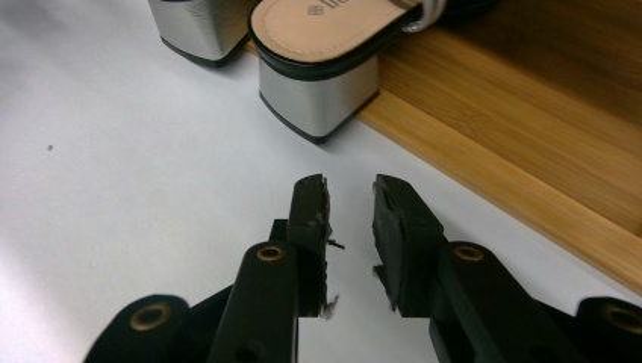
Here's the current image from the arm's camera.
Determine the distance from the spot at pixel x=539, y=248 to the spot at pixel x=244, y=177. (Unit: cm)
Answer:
15 cm
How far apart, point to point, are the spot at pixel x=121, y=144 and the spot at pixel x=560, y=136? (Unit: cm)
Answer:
25 cm
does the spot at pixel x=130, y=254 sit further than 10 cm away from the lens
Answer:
yes
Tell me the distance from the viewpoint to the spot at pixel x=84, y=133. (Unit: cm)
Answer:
20 cm
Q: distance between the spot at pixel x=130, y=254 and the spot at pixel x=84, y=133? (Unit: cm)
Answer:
9 cm
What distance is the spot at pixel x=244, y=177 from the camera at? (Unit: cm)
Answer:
18 cm
